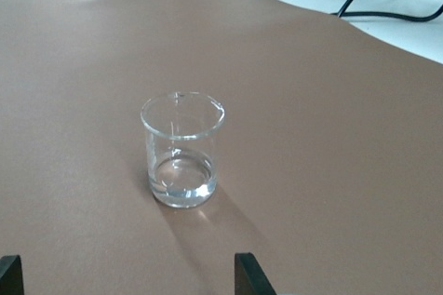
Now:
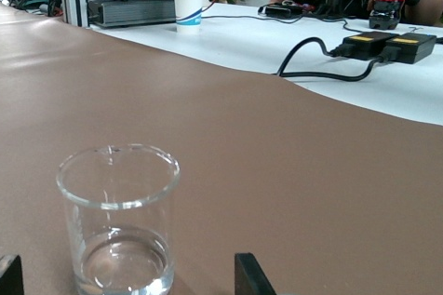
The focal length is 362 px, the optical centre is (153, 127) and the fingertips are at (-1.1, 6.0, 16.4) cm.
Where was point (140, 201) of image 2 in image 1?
[195, 135]
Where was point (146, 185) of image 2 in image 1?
[201, 123]
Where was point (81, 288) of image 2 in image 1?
[153, 185]
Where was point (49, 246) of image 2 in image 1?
[131, 157]
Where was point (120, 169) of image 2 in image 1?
[183, 110]
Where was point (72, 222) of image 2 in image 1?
[148, 143]
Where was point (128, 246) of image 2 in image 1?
[186, 162]
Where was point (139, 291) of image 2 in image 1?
[191, 192]
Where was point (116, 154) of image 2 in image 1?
[181, 98]
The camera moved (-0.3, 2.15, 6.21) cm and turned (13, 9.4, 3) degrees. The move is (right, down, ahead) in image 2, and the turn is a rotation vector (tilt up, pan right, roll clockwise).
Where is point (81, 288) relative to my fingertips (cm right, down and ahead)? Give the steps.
Match in image 1: (153, 185)
Lens distortion: small
Corrected for the turn = (153, 185) rotated by (-13, -9.4, -3) degrees = (96, 277)
Shift in x = 96 - 81 = 15 px
Pixels from centre = 96 - 153 = -57 px
Depth = (focal length * move right - pixels from centre * move ahead) / shift = (362 * (-0.3) - (-57) * 6.21) / 15 = (-108.6 - (-353.97)) / 15 = 245.37 / 15 = 16.4 cm
Right of the camera = (x - centre x) * depth / focal length = (81 - 153) * 16.4 / 362 = -3.3 cm
Down from the camera = (y - centre y) * depth / focal length = (288 - 127) * 16.4 / 362 = 7.3 cm
Offset = (right, down, depth) - fingertips = (-3.3, 7.3, 16.4) - (-1.1, 6.0, 16.4) = (-2.2, 1.3, 0.0) cm
Would the fingertips close on that exact spot? maybe
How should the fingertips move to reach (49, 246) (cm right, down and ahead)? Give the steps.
Match in image 1: (131, 157)
Lens distortion: small
Corrected for the turn = (131, 157) rotated by (-13, -9.4, -3) degrees = (71, 248)
Shift in x = 71 - 49 = 22 px
Pixels from centre = 71 - 153 = -82 px
Depth = (focal length * move right - pixels from centre * move ahead) / shift = (362 * (-0.3) - (-82) * 6.21) / 22 = (-108.6 - (-509.22)) / 22 = 400.62 / 22 = 18.2 cm
Right of the camera = (x - centre x) * depth / focal length = (49 - 153) * 18.2 / 362 = -5.2 cm
Down from the camera = (y - centre y) * depth / focal length = (246 - 127) * 18.2 / 362 = 6.0 cm
Offset = (right, down, depth) - fingertips = (-5.2, 6.0, 18.2) - (-1.1, 6.0, 16.4) = (-4.1, 0.0, 1.8) cm
Would the fingertips close on that exact spot? no
